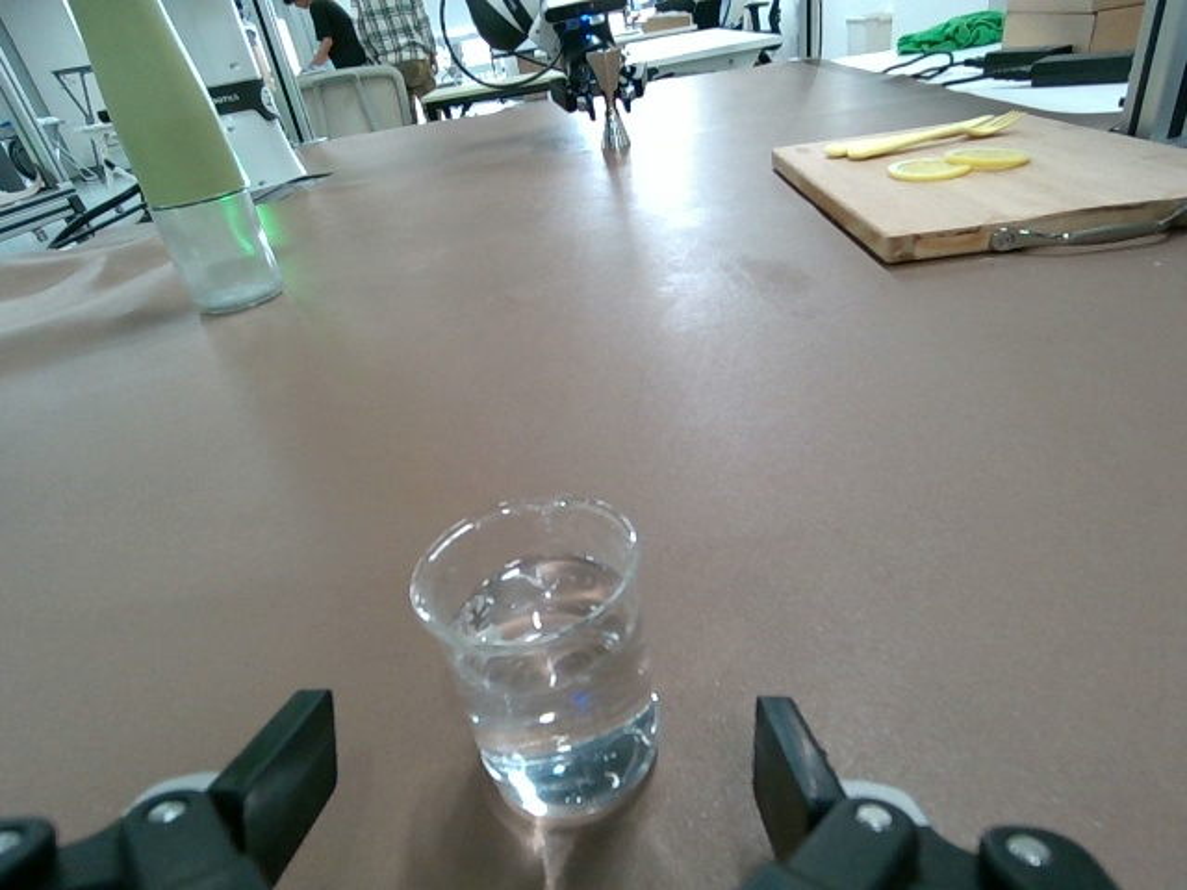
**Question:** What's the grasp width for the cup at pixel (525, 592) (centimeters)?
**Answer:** 4.3 cm

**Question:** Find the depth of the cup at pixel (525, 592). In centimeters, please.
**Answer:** 18.1 cm

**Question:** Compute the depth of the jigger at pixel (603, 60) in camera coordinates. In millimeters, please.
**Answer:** 884 mm

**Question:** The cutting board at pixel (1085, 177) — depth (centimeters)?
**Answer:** 46.9 cm

